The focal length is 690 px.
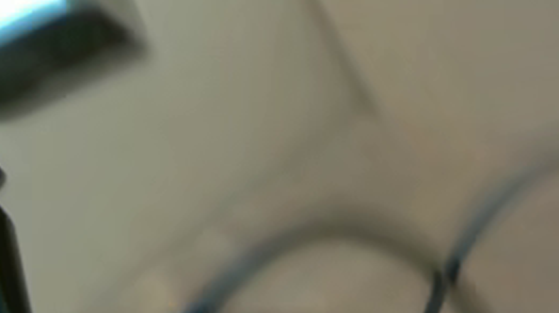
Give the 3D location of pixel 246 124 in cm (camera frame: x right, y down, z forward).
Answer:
(-5.2, -4.8, 103.8)

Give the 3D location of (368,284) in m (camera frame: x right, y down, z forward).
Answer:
(0.077, 0.114, 0.639)

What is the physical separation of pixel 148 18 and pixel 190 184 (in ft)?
0.82

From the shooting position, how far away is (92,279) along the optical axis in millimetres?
979

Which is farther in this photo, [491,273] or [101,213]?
[101,213]

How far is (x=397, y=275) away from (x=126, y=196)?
0.49 m

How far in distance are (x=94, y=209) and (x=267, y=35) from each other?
1.177ft

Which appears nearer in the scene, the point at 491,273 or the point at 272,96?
the point at 491,273

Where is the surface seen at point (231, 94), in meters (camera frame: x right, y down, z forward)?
(-0.073, -0.092, 1.024)

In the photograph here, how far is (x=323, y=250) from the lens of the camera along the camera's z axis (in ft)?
2.43

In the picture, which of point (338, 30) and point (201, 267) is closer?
point (201, 267)

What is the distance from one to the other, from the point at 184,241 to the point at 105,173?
15.0cm

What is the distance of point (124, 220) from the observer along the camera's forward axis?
3.248 ft

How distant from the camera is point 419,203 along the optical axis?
709 mm

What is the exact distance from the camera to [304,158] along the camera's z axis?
1.00 m

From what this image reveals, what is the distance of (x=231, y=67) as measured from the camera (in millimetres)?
1018

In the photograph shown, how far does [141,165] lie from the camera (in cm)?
99.1

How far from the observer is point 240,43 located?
3.335 ft

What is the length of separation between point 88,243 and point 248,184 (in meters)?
0.25

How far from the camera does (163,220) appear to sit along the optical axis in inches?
39.86

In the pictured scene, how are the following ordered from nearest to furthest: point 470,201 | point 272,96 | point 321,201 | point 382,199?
point 470,201 < point 382,199 < point 321,201 < point 272,96

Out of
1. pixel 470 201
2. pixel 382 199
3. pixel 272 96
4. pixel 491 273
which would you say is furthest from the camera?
pixel 272 96

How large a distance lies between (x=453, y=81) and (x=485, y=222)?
0.704 feet
